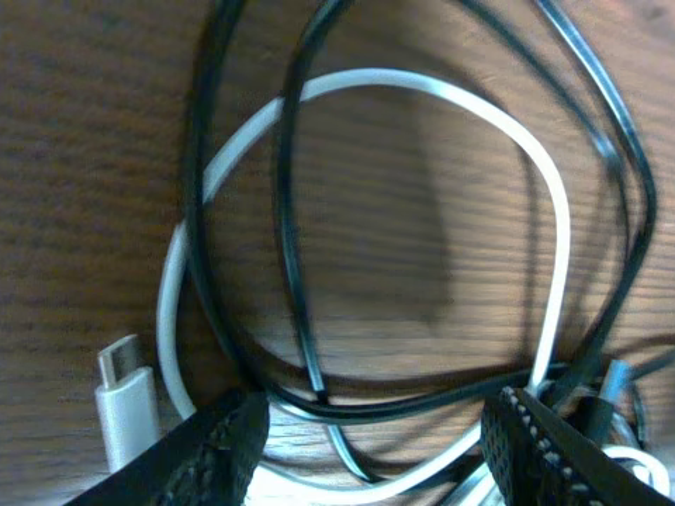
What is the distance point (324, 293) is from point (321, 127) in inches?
1.42

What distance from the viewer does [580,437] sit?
0.224ft

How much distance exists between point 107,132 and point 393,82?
5.7 centimetres

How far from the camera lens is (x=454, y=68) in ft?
0.342

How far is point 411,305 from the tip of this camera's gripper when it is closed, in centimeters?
3.0

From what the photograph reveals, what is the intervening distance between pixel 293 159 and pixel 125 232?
0.113 feet

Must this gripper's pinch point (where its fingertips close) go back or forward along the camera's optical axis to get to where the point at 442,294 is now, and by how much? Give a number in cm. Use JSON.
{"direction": "forward", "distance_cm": 2.1}

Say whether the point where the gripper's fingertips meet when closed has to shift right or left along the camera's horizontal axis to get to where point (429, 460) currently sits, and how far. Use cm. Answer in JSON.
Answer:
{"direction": "right", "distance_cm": 1.8}

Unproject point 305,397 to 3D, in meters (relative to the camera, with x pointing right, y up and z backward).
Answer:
(-0.007, -0.033, -0.107)

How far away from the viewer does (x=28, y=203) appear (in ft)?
0.264

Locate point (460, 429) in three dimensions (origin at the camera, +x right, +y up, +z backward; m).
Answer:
(0.035, -0.050, -0.127)

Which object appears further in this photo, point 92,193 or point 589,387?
point 589,387

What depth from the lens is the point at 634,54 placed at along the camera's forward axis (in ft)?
0.408

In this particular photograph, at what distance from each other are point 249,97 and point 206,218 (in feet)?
0.081

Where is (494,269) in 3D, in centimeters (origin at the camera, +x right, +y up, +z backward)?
(4.2, -0.4, -12.0)

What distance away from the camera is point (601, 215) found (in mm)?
132

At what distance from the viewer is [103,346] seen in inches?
3.51

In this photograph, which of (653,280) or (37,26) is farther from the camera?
(653,280)

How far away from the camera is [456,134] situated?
108 mm

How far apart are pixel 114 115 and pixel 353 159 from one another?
0.150 ft

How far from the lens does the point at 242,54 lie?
8.8 centimetres

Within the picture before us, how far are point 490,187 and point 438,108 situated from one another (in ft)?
0.082

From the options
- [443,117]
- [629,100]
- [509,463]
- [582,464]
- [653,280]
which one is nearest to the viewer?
[582,464]

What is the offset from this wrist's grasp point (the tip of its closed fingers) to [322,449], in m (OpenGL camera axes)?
(-0.011, -0.014, -0.016)

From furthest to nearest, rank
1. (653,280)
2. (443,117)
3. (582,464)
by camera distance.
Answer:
(653,280) > (443,117) > (582,464)

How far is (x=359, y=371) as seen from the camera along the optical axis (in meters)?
0.111

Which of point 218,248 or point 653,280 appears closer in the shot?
point 218,248
